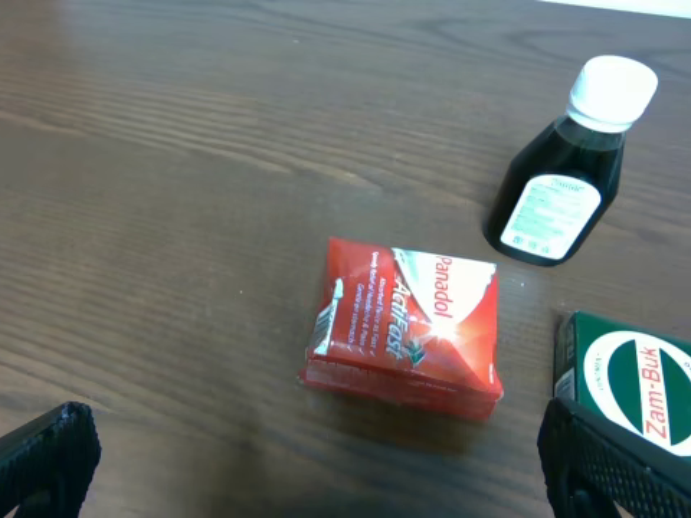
Input: I'm aiming for the dark bottle: left or right from here?
Output: right
Input: Measure the sideways offset of the green Zam-Buk box at (641, 376) from the jaws. In inches, please.
Output: right 5.7 in
Input: What's the approach-axis offset to the dark bottle from the fingertips? In inches, please.
Output: about 6.0 in
